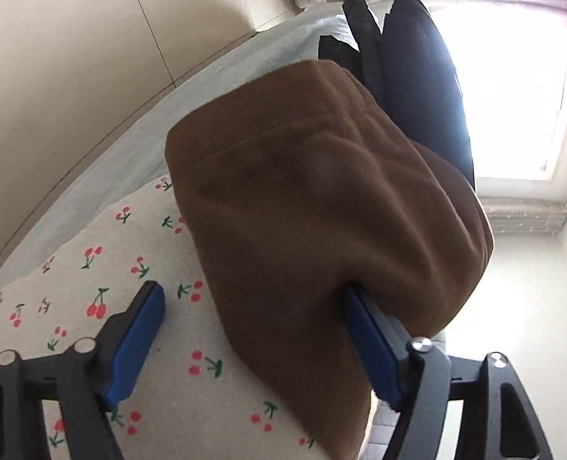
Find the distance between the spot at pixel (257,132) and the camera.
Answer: 96 mm
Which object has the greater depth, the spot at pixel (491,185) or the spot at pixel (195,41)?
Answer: the spot at pixel (491,185)
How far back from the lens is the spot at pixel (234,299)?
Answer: 98 mm
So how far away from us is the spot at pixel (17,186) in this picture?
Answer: 267 mm
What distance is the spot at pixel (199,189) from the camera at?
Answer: 96 mm
